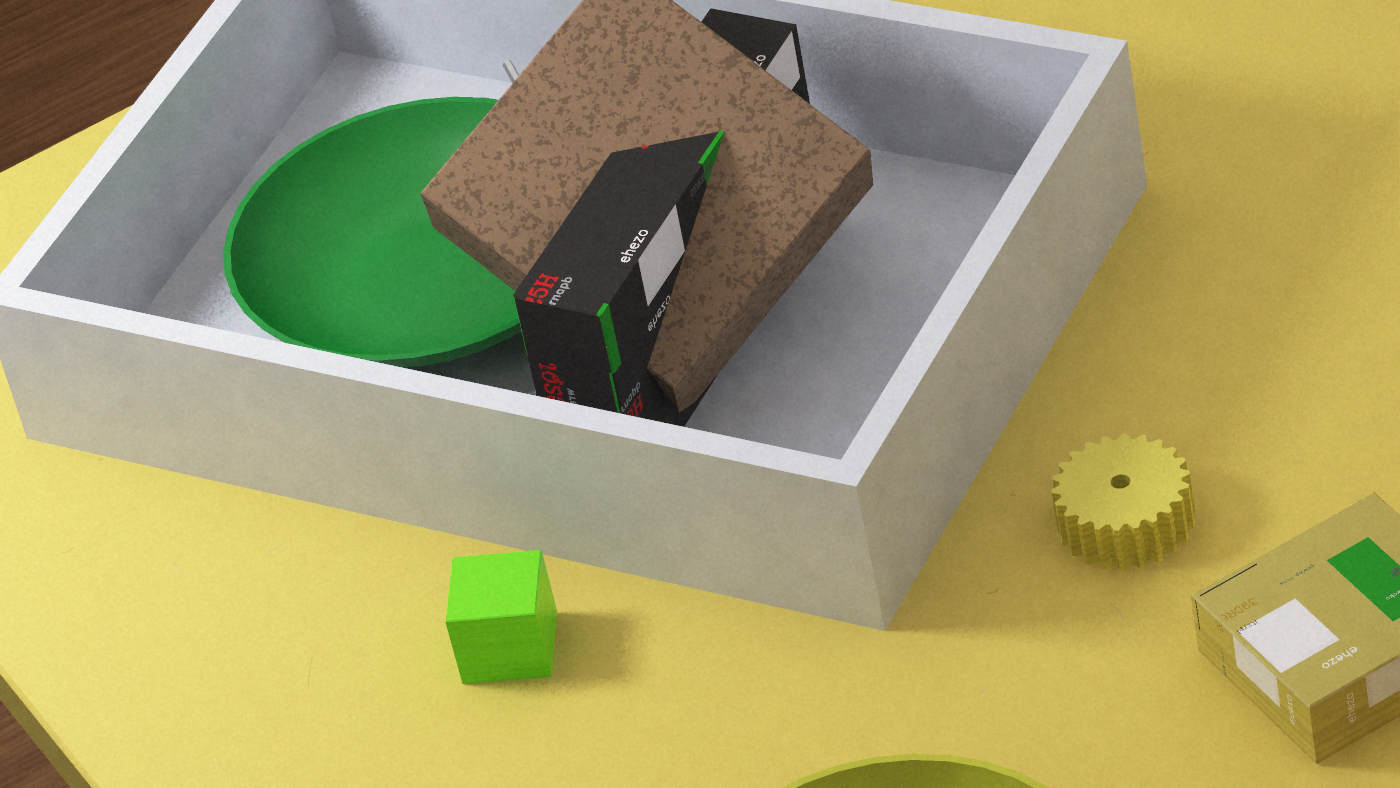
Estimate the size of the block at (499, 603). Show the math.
Actual size ≈ 4.7 cm
Endpoints: (495, 554), (506, 679)
Size in the image = √((506 - 495)² + (679 - 554)²) = 125 px
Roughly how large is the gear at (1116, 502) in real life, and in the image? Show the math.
Actual size ≈ 5.1 cm
Endpoints: (1055, 511), (1191, 492)
Size in the image = √((1191 - 1055)² + (511 - 492)²) = 137 px
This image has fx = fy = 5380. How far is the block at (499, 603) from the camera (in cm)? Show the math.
Distance = focal length × actual size / size in the image = 5380 × 4.7 / 125 = 202.3 cm
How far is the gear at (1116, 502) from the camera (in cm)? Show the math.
Distance = focal length × actual size / size in the image = 5380 × 5.1 / 137 = 200.3 cm
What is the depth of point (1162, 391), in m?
2.070
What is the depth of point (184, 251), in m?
2.219
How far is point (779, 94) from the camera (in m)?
2.073
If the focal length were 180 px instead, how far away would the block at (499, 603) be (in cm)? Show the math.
Distance = focal length × actual size / size in the image = 180 × 4.7 / 125 = 6.8 cm
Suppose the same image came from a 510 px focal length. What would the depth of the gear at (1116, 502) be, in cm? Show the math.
Distance = focal length × actual size / size in the image = 510 × 5.1 / 137 = 19.0 cm
